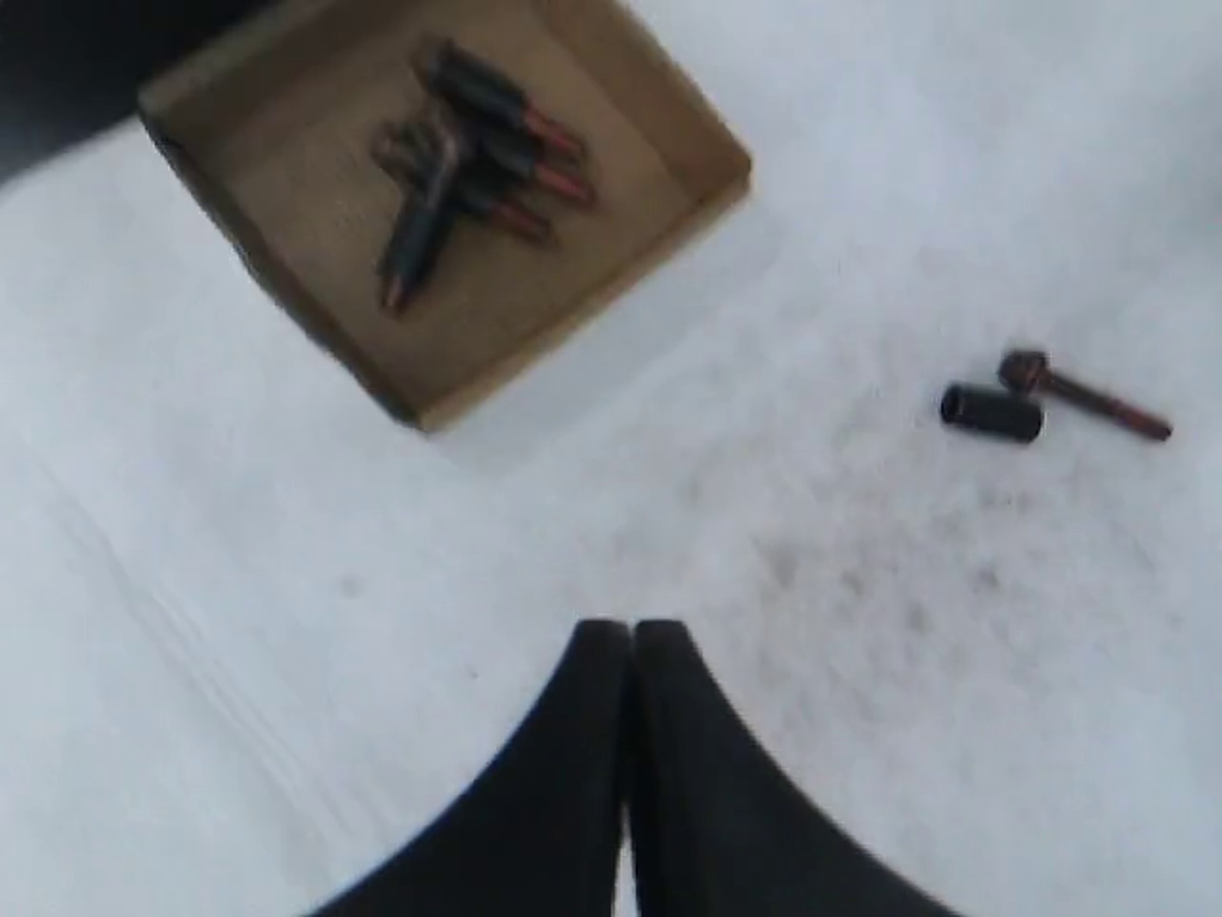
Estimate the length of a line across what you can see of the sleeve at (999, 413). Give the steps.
Actual size ≈ 4.1 cm
Edge pixels: (941, 399), (1043, 424)
Apparent size = √((1043 - 941)² + (424 - 399)²) = 105 px
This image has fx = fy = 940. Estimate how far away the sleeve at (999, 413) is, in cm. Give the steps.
Distance = focal length × actual size / apparent size = 940 × 4.1 / 105 = 36.7 cm
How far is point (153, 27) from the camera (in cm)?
37.0
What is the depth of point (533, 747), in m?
0.083
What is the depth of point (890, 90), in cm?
40.8
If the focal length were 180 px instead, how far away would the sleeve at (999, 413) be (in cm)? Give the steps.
Distance = focal length × actual size / apparent size = 180 × 4.1 / 105 = 7.0 cm
